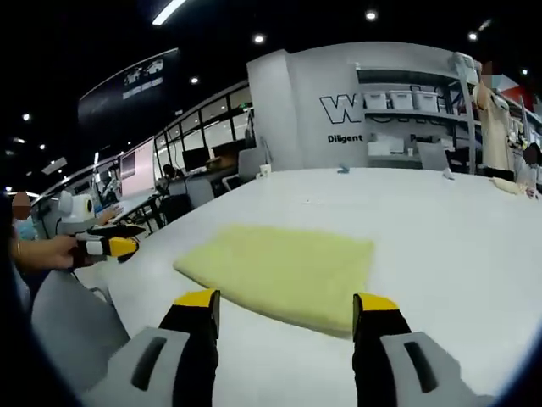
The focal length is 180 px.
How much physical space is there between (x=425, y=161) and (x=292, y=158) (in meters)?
1.873

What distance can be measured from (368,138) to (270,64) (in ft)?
6.214

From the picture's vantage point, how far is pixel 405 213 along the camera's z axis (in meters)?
0.392

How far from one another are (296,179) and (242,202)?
345 mm

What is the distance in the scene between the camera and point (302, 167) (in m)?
2.666

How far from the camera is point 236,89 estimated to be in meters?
3.171

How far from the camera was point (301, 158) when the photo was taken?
102.61 inches

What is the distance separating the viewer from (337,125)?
2378 millimetres

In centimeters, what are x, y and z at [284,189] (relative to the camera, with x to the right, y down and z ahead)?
(1.9, -10.0, 78.1)

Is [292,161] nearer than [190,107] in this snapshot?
Yes

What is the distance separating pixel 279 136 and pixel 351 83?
56.20 inches

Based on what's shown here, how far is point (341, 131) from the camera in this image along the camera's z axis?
239.3cm

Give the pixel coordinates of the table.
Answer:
(457, 229)

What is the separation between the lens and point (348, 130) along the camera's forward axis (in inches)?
92.03

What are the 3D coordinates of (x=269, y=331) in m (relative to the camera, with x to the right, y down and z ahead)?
(-0.013, 0.145, 0.184)

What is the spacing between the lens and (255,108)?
253.2 cm

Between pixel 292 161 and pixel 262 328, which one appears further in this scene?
pixel 292 161

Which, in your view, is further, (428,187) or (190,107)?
(190,107)
